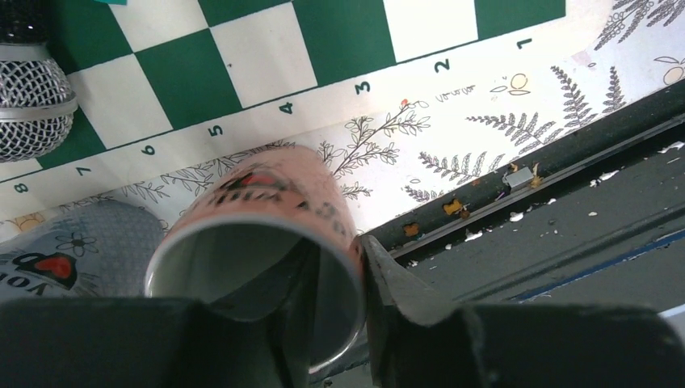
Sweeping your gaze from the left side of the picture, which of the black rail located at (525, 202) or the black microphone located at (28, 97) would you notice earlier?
The black microphone
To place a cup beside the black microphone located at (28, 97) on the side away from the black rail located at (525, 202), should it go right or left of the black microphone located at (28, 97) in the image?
Left
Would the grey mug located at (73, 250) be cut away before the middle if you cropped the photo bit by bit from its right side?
No
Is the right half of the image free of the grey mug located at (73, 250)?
Yes
